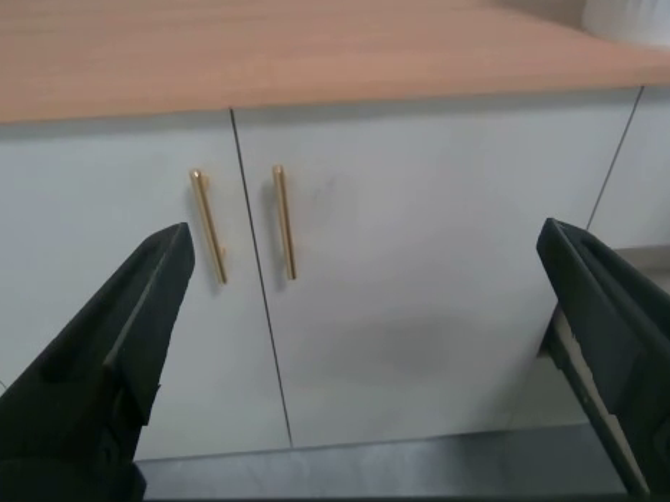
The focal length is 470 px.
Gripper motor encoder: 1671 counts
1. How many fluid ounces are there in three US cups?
Three US cups hold 24 US fluid ounces.
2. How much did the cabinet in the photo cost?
I can't tell from the photo what the cabinet cost.
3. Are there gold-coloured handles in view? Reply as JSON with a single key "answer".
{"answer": "yes"}
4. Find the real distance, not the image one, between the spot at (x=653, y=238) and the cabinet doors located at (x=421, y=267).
29.9 cm
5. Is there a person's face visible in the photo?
No, there is no face visible in the photo.
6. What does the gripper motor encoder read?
1671 counts
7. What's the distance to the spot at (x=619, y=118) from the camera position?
47.8 cm
